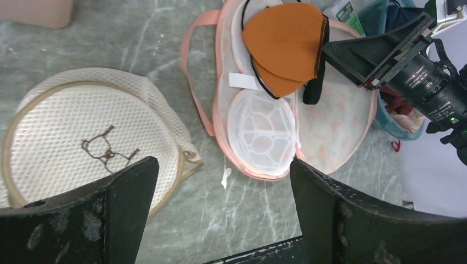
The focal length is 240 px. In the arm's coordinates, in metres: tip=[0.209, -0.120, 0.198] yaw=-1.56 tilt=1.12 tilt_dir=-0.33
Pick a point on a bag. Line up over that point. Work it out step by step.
Bag: pixel (316, 132)
Going straight down, the gripper lands at: (146, 161)
Gap right in the image ~ 0.307 m
Gap up in the image ~ 0.059 m
Image right, in the arm's axes = (cos(yaw), sin(yaw)) = (cos(-1.56), sin(-1.56)) = (0.011, -1.000)
Image up, in the arm's axes = (-sin(yaw), cos(yaw)) = (1.000, 0.011)
Move = gap right * image right + gap up * image up = 0.307 * (0.011, -1.000) + 0.059 * (1.000, 0.011) = (0.062, -0.306) m
Goal = tip + move = (0.209, -0.120) + (0.062, -0.306) = (0.271, -0.426) m
Length of the move = sqrt(0.062**2 + (-0.306)**2) = 0.312 m
Already lined up (within 0.02 m)? 0.312 >= 0.02, so no
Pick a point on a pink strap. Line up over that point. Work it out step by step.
Pink strap: pixel (208, 18)
Going straight down, the gripper lands at: (146, 161)
Gap right in the image ~ 0.076 m
Gap up in the image ~ 0.217 m
Image right, in the arm's axes = (cos(yaw), sin(yaw)) = (cos(-1.56), sin(-1.56)) = (0.011, -1.000)
Image up, in the arm's axes = (-sin(yaw), cos(yaw)) = (1.000, 0.011)
Move = gap right * image right + gap up * image up = 0.076 * (0.011, -1.000) + 0.217 * (1.000, 0.011) = (0.218, -0.074) m
Goal = tip + move = (0.209, -0.120) + (0.218, -0.074) = (0.427, -0.194) m
Length of the move = sqrt(0.218**2 + (-0.074)**2) = 0.230 m
Already lined up (within 0.02 m)? 0.230 >= 0.02, so no
